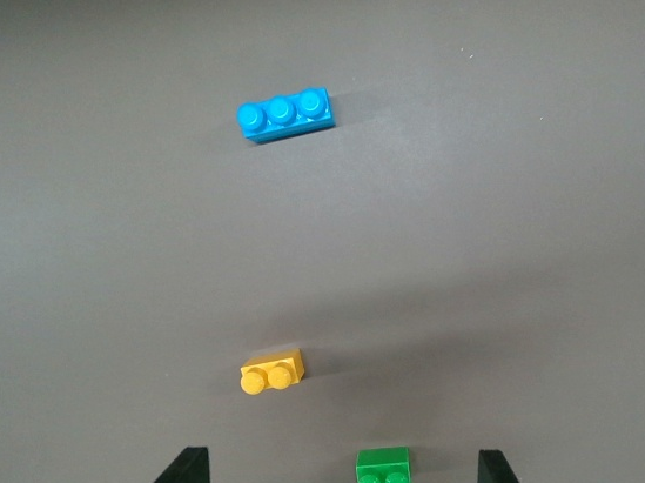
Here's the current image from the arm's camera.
Which way the blue three-stud brick at (286, 114) moves to reach the green two-stud brick at (383, 471), left or right in the image: right.
On the horizontal axis of the image, the yellow block at (273, 374) is positioned relative to the gripper on the left.
The blue three-stud brick at (286, 114) is the target; the vertical direction the green two-stud brick at (383, 471) needs to travel in the image is up.
Looking at the image, the yellow block at (273, 374) is positioned relative to the green two-stud brick at (383, 471) in this vertical direction: up.
